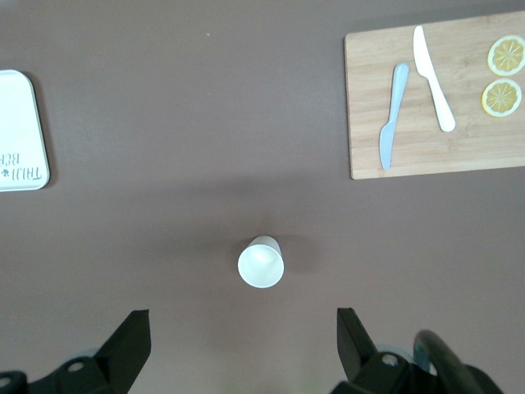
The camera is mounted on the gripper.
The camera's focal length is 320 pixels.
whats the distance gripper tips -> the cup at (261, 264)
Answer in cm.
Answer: The gap is 38.4 centimetres.
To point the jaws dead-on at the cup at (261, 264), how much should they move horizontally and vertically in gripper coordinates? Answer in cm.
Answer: Move the gripper 0.9 centimetres right and 9.7 centimetres down.
